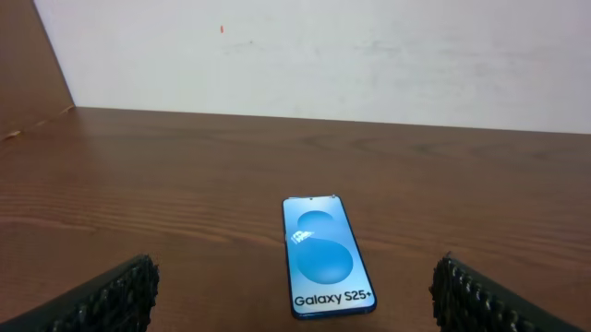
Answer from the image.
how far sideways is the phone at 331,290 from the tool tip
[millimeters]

With respect to the gripper tips, the lateral displacement of the phone at 331,290 is 31 mm right.

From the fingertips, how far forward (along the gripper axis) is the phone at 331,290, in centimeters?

Along the gripper's pointing direction, the phone at 331,290 lies ahead of the fingertips by 12.3 cm.

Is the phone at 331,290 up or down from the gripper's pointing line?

To aim directly at the phone at 331,290, the end effector must shift, in its own frame, down.

